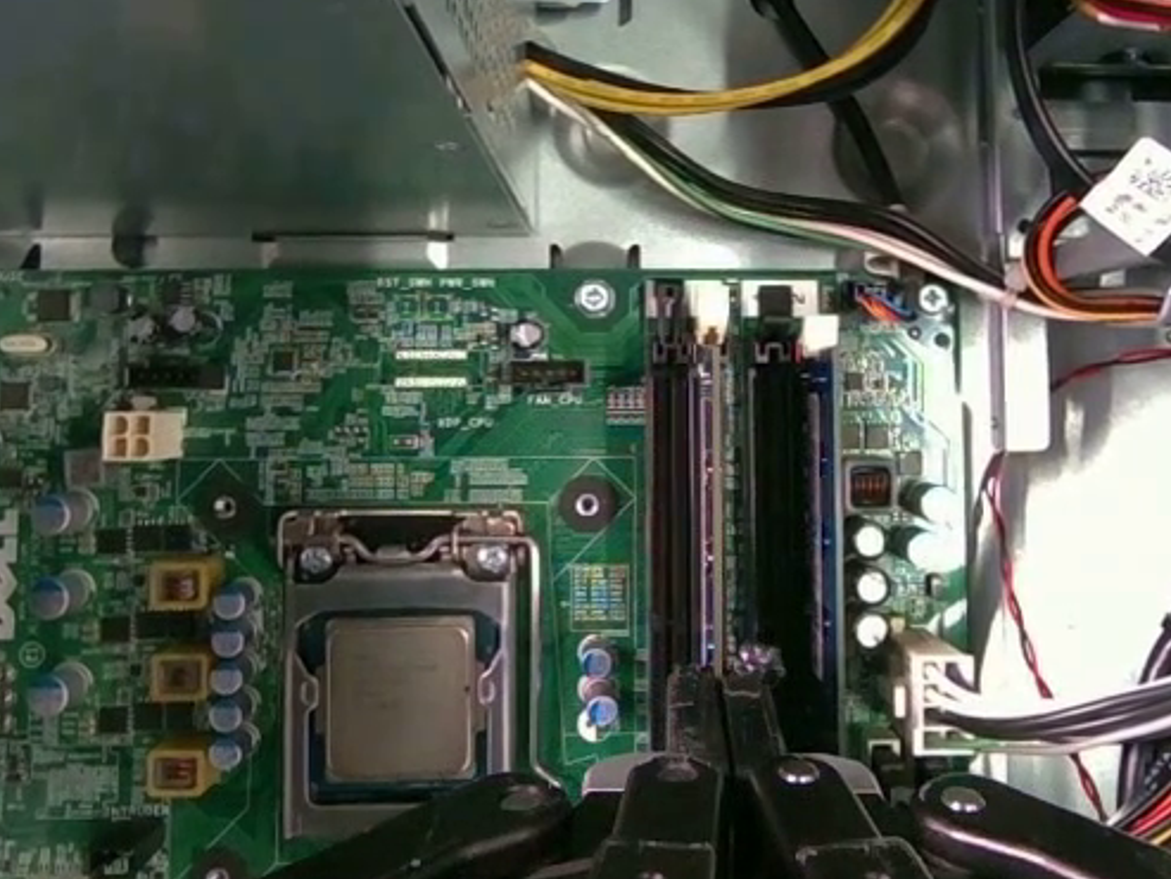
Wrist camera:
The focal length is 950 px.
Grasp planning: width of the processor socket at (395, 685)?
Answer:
roughly 0.031 m
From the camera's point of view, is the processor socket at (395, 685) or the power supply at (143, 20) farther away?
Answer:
the processor socket
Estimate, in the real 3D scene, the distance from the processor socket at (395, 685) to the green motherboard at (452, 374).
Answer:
roughly 0.064 m
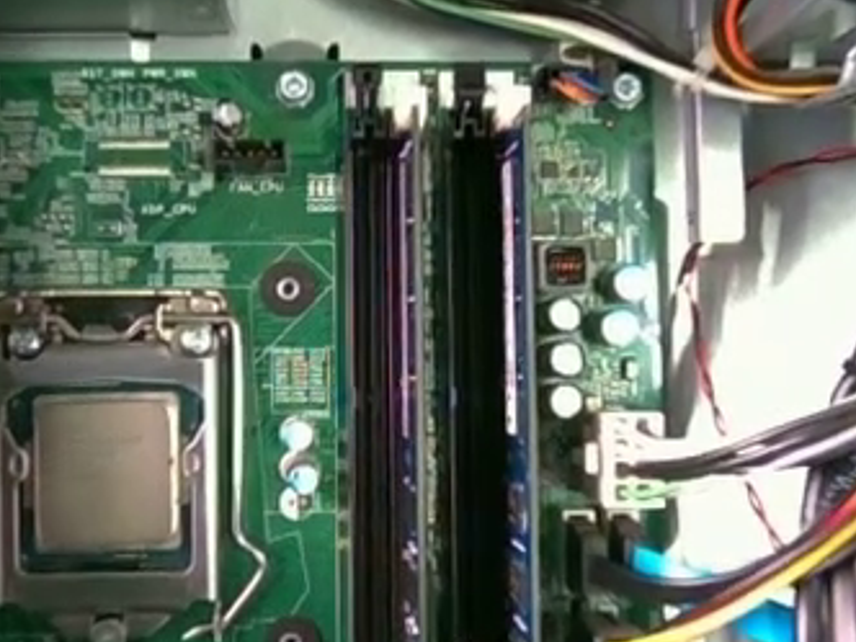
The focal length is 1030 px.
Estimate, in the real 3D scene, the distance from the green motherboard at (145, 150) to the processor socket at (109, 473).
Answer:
roughly 0.069 m
